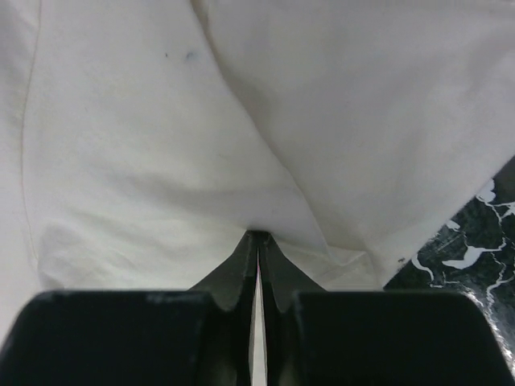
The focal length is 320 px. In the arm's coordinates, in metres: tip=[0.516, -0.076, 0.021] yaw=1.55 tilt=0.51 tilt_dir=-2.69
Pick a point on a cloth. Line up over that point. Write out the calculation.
Cloth: pixel (335, 126)
Where the gripper would land: (257, 235)
Gap right in the image ~ 0.032 m
Gap up in the image ~ 0.053 m
Image right, in the arm's axes = (cos(yaw), sin(yaw)) = (cos(1.55), sin(1.55)) = (0.021, 1.000)
Image up, in the arm's axes = (-sin(yaw), cos(yaw)) = (-1.000, 0.021)
Move = gap right * image right + gap up * image up = 0.032 * (0.021, 1.000) + 0.053 * (-1.000, 0.021) = (-0.052, 0.033) m
Goal = tip + move = (0.516, -0.076) + (-0.052, 0.033) = (0.464, -0.043) m
Distance to move = sqrt((-0.052)**2 + 0.033**2) = 0.062 m
Lined up before moving (within 0.02 m)? 0.062 >= 0.02, so no
